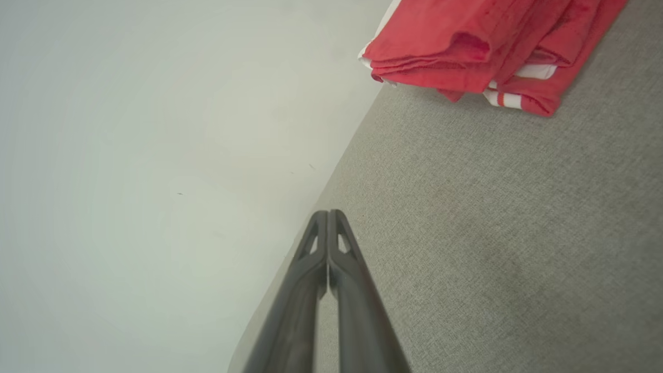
The distance from the camera to the surface at 294,54 is 543 millimeters.
Given the surface at 541,200 and the surface at 234,181, the farther one from the lens is the surface at 234,181.
From the surface at 623,170 to the surface at 294,54 it is 529 millimeters.
The surface at 75,18 lies at a distance from the surface at 246,176 of about 383 millimeters.
